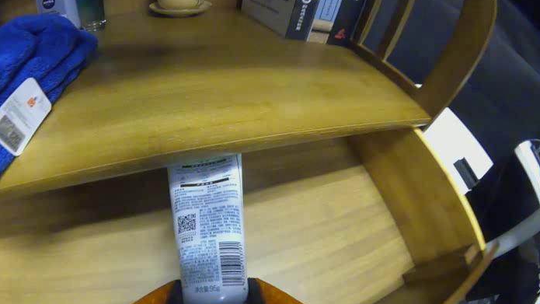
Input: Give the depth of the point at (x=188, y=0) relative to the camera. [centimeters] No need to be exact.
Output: Estimated at 31 centimeters.
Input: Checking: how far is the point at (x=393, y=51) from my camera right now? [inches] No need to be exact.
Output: Its depth is about 12 inches.
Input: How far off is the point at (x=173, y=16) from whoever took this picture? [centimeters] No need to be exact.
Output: It's roughly 32 centimeters from the lens.
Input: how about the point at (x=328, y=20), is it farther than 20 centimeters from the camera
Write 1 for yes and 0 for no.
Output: 1
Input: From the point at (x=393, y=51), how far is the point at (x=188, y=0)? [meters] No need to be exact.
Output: The distance is about 0.30 meters.
